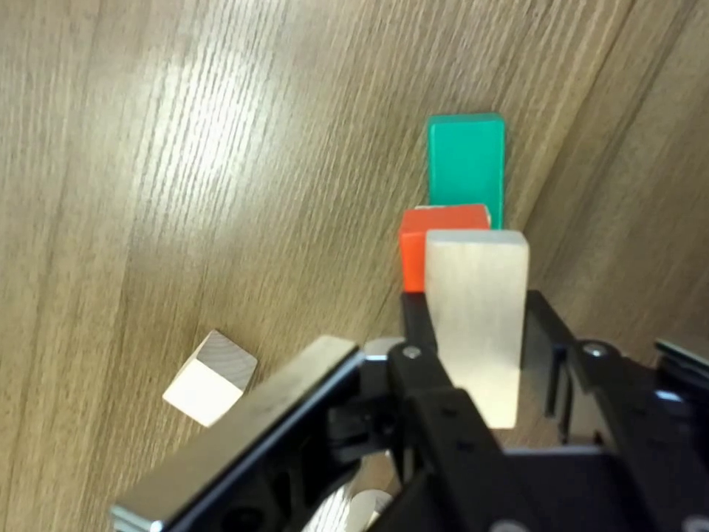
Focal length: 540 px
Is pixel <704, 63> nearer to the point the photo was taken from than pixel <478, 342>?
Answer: no
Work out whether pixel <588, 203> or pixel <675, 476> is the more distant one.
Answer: pixel <588, 203>
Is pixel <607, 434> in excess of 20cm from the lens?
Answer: no
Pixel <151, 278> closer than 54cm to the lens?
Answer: yes
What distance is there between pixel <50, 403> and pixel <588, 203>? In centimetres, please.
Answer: around 30.5cm
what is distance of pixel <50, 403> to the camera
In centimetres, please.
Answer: around 31.6cm
